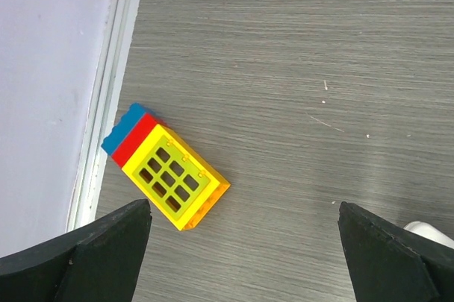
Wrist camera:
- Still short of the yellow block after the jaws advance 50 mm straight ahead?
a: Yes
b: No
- a
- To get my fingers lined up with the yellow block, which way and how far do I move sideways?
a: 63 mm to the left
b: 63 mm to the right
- a
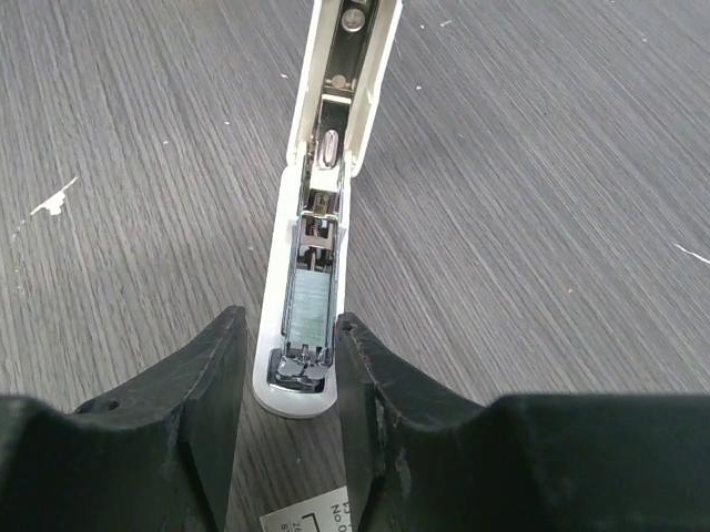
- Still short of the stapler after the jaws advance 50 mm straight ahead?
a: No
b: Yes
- b
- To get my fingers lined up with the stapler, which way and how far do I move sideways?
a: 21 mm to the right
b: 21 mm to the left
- a
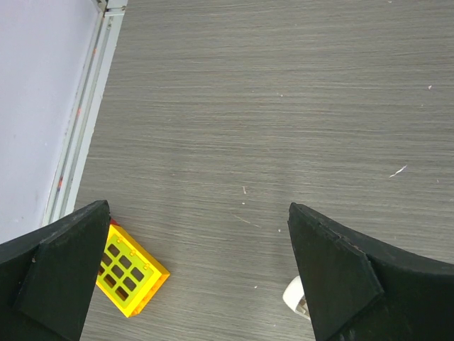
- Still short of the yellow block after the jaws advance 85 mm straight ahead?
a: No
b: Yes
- a
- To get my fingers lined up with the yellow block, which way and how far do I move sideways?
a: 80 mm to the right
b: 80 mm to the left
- b
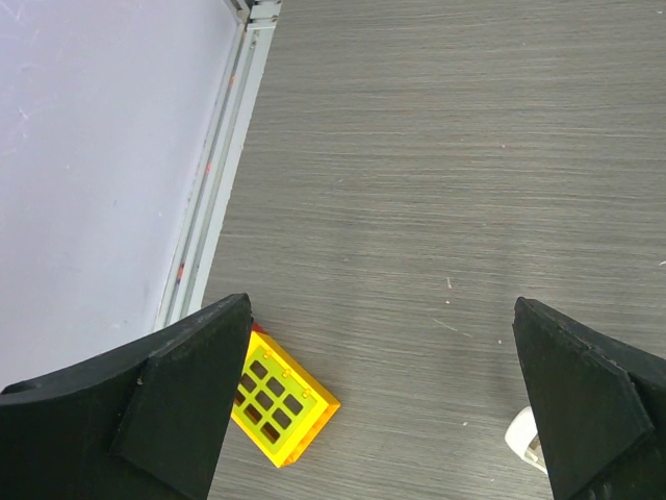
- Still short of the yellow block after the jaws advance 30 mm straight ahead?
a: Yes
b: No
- a
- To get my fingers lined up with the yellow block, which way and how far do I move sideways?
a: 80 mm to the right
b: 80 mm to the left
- b
